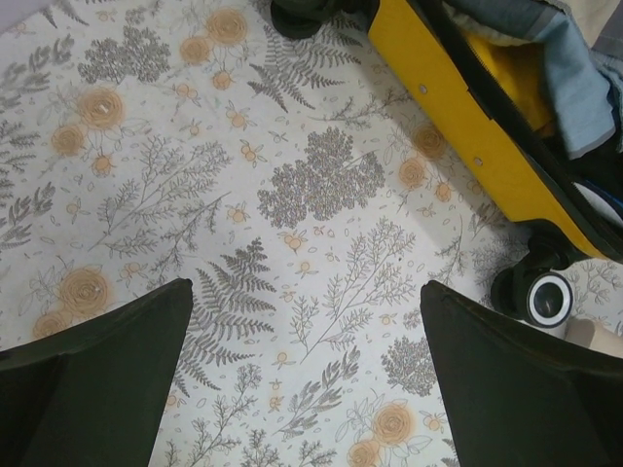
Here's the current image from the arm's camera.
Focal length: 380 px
**In the camera image, which way does the gripper travel when it goes straight from the black wheel near (293, 26) over to the luggage near (435, 60): right or left?
A. right
B. left**
A. right

**For a vector drawn from the black wheel near (293, 26) to the luggage near (435, 60) in image coordinates, does its horizontal component point left or right?
A. left
B. right**
B. right

